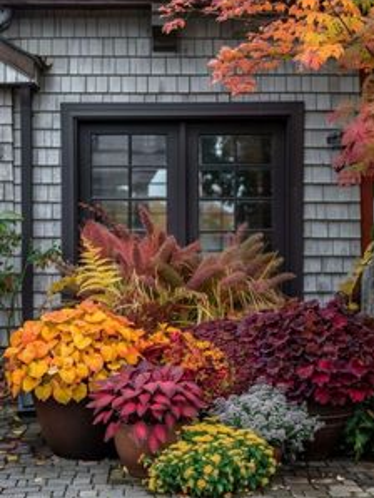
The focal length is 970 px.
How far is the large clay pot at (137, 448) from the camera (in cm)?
505.1
